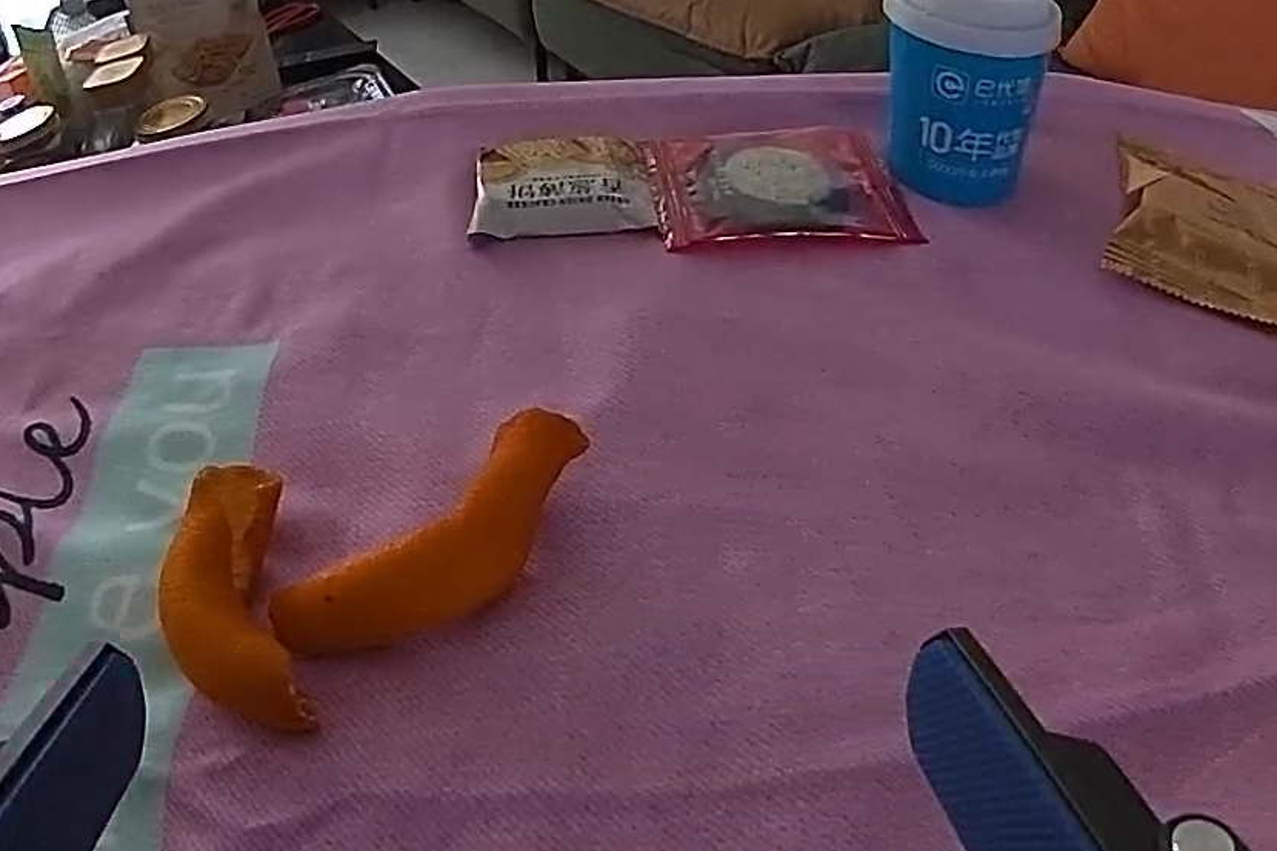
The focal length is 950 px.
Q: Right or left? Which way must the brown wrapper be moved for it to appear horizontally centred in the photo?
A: left
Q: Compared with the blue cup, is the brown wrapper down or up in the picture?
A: down
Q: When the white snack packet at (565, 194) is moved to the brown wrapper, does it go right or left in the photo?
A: right
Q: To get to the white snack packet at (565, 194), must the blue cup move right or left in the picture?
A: left
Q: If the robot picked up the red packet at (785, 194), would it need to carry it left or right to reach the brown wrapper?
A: right
